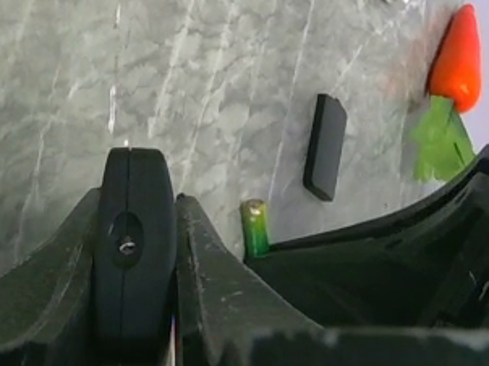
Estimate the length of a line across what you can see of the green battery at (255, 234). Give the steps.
Actual size ≈ 2.6 cm
Endpoints: (252, 199), (258, 256)
Size in pixels = sqrt((258 - 252)^2 + (256 - 199)^2) = 57 px
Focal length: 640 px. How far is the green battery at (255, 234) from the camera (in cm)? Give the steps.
Depth = focal length * actual size / size in pixels = 640 * 2.6 / 57 = 29.2 cm
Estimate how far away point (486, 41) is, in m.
0.72
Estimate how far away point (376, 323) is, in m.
0.26
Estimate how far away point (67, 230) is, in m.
0.12
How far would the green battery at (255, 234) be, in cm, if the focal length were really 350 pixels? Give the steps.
Depth = focal length * actual size / size in pixels = 350 * 2.6 / 57 = 16.0 cm
